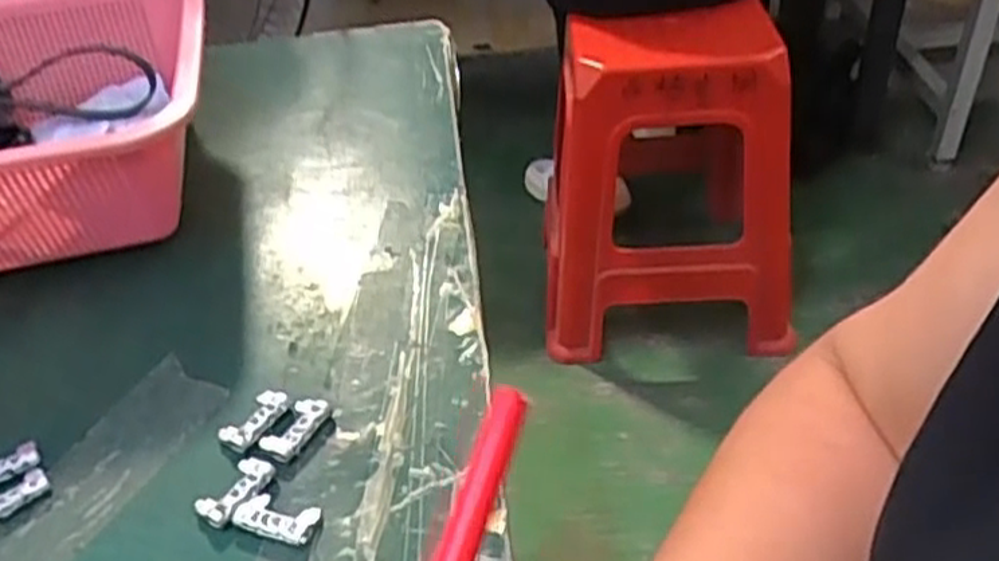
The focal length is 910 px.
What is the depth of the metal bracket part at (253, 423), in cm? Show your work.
Edges: (225, 446), (286, 393)
Physical span ≈ 3.3 cm
Span in the image = √((286 − 225)² + (446 − 393)²) = 81 px
Distance from the camera = focal length × physical span / span in the image = 910 × 3.3 / 81 = 37.1 cm
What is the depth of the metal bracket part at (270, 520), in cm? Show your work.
Edges: (235, 508), (315, 530)
Physical span ≈ 3.0 cm
Span in the image = √((315 − 235)² + (530 − 508)²) = 83 px
Distance from the camera = focal length × physical span / span in the image = 910 × 3.0 / 83 = 32.9 cm
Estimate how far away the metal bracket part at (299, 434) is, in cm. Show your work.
Edges: (325, 399), (269, 456)
Physical span ≈ 3.2 cm
Span in the image = √((325 − 269)² + (456 − 399)²) = 80 px
Distance from the camera = focal length × physical span / span in the image = 910 × 3.2 / 80 = 36.4 cm
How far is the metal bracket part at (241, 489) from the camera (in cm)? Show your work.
Edges: (203, 520), (266, 460)
Physical span ≈ 3.3 cm
Span in the image = √((266 − 203)² + (520 − 460)²) = 87 px
Distance from the camera = focal length × physical span / span in the image = 910 × 3.3 / 87 = 34.5 cm
